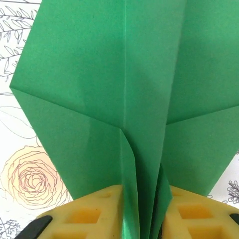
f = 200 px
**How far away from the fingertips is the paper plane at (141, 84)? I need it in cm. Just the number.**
5.1

